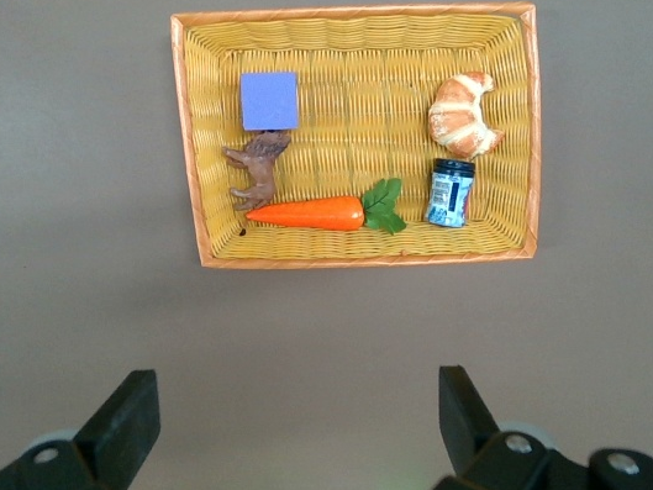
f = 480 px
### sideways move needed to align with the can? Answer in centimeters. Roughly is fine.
16 cm right.

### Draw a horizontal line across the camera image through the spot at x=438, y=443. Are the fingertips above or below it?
Above.

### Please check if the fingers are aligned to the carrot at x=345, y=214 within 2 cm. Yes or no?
No.

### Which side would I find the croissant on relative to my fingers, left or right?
Right.

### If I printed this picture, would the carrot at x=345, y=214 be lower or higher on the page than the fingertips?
Higher.

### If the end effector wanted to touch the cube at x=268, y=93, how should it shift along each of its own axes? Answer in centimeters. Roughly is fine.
6 cm left, 13 cm up, 38 cm forward.

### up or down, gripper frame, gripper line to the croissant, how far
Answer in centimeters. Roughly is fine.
10 cm up.

